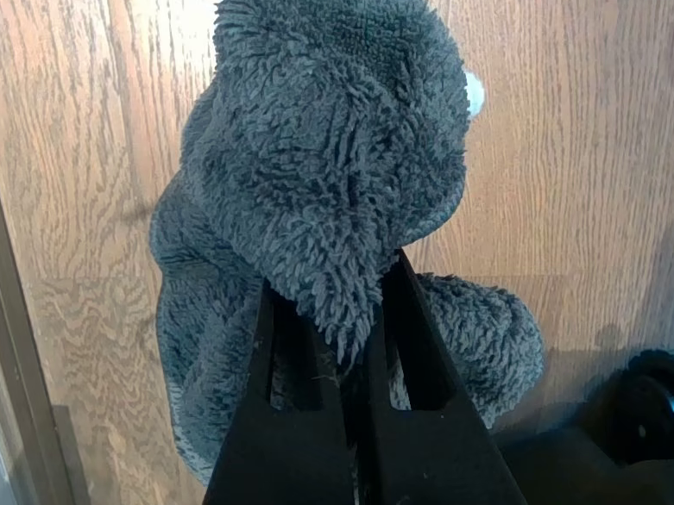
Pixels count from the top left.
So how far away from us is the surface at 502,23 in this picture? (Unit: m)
Roughly 0.453 meters.
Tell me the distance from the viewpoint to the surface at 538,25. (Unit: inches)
I'd estimate 17.9 inches.
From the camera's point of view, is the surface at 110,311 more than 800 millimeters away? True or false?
False.
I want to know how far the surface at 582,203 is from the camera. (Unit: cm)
The surface at 582,203 sits about 51.8 centimeters away.
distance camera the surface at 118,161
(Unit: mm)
I'd say 476 millimeters.
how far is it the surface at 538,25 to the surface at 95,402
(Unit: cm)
I get 55.0 centimeters.
